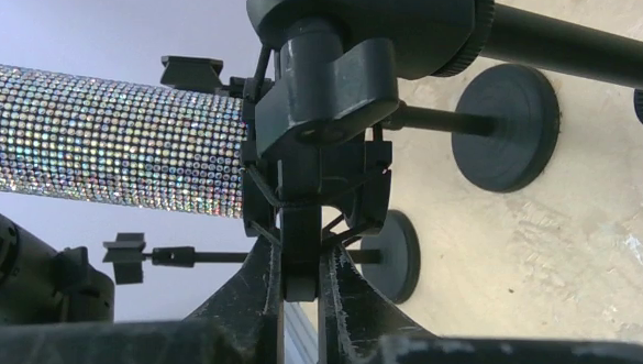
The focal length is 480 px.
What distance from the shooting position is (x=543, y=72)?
0.38 metres

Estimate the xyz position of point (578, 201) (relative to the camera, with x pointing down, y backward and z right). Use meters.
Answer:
(0.014, -0.348, 0.185)

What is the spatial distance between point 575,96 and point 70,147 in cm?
34.6

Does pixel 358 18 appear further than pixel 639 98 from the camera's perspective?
No

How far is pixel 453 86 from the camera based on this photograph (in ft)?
1.58

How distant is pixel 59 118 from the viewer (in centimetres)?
12.8

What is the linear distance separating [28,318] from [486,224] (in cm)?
35.8

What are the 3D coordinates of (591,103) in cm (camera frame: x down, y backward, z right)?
(-5.5, -34.2, 19.2)

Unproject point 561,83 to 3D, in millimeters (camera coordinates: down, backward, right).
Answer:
(-75, -368, 182)

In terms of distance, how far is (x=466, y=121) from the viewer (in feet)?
1.29

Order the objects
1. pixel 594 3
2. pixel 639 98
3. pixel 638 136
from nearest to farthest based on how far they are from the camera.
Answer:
pixel 639 98 < pixel 638 136 < pixel 594 3

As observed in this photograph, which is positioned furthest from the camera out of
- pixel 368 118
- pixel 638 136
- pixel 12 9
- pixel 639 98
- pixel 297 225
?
pixel 12 9

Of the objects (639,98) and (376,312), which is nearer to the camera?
(376,312)

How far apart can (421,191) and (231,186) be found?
409 millimetres

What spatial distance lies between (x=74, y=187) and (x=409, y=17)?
0.351 ft

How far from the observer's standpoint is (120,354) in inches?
1.30

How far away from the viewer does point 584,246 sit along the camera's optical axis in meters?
0.34

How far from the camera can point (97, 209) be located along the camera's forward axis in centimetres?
70.8

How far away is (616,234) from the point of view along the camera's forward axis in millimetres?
322

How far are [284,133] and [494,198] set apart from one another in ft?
1.26

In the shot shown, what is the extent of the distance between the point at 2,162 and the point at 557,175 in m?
0.36

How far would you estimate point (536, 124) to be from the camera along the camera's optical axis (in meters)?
0.37
